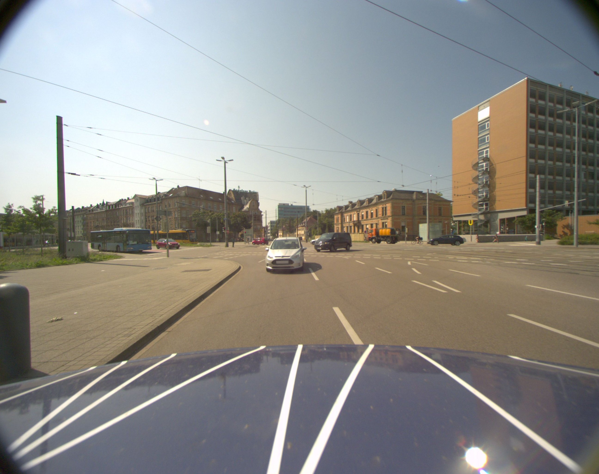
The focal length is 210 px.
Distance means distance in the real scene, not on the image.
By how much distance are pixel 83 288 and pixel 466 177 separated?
82.6 metres

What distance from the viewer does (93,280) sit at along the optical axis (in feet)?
28.9

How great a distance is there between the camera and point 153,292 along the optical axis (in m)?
6.59

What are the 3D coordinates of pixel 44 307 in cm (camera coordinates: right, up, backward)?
(-668, -176, -548)

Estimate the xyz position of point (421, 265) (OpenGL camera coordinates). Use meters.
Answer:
(6.51, -1.42, -11.30)

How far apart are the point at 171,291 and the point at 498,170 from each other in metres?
77.0

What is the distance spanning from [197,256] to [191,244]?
20.4m

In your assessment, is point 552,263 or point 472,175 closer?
point 552,263

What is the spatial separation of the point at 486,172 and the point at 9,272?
3286 inches

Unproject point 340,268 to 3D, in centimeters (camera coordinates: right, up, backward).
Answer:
(205, -149, -1074)

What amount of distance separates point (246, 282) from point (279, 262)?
1.66 meters

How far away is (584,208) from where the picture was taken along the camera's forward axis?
5701 cm

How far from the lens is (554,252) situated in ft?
58.0

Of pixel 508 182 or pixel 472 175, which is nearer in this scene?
pixel 508 182

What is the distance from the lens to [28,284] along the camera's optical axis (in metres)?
7.92

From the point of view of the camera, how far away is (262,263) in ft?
46.2

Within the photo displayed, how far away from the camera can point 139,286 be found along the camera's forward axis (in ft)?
25.0

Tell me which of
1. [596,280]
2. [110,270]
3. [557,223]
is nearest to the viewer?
[596,280]

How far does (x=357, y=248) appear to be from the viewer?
2595 centimetres

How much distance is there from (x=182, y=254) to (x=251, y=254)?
823 centimetres

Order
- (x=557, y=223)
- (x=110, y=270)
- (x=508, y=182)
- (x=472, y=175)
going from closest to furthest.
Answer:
(x=110, y=270) → (x=557, y=223) → (x=508, y=182) → (x=472, y=175)

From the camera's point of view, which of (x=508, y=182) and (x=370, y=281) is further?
(x=508, y=182)

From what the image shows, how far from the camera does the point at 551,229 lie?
49175mm
